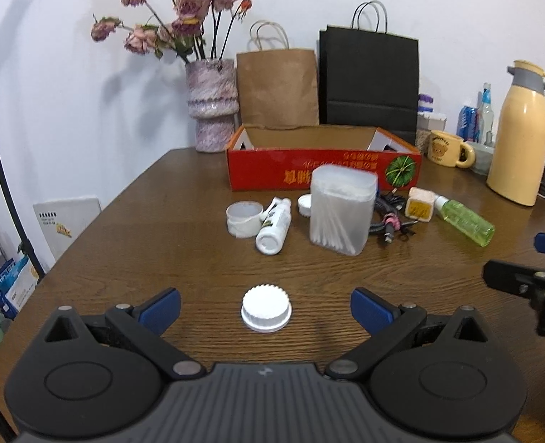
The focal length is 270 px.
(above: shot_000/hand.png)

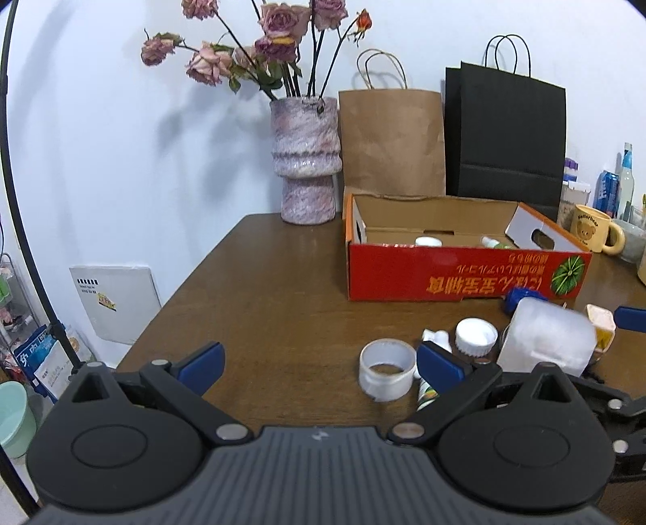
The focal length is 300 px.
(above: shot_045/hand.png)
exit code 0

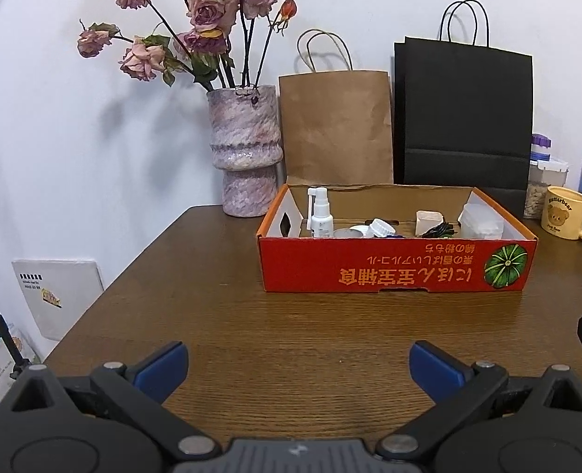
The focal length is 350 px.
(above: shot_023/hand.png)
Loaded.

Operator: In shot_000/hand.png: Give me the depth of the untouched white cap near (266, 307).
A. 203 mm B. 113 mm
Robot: A
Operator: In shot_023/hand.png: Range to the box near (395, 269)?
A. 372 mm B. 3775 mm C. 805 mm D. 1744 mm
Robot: A
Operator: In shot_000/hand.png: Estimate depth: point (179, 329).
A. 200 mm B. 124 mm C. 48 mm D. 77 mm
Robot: A
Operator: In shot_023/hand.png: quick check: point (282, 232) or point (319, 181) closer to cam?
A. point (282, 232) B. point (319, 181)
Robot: A
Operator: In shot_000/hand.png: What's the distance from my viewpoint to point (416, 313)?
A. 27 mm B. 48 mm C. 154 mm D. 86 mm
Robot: D
